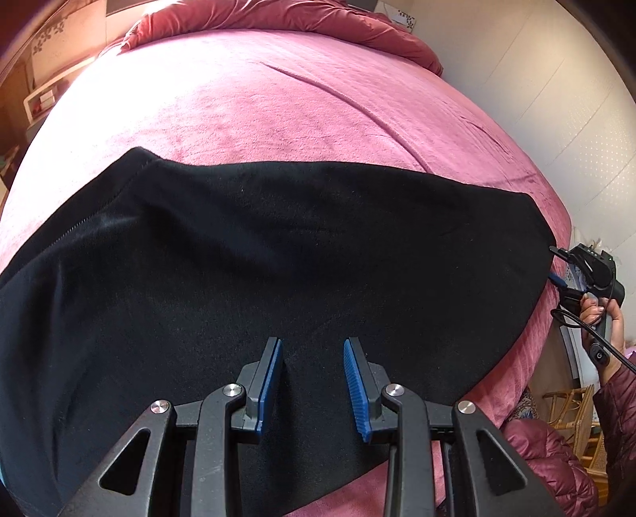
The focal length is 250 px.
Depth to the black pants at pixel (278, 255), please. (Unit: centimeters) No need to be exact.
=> 15 centimeters
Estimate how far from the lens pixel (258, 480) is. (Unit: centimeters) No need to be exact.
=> 9 centimeters
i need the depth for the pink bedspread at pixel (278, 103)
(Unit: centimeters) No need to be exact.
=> 23 centimeters
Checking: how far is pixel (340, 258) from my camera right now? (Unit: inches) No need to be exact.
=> 6 inches
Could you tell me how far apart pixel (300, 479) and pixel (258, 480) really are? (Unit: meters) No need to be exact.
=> 0.02 meters
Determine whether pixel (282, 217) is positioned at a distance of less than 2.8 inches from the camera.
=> no
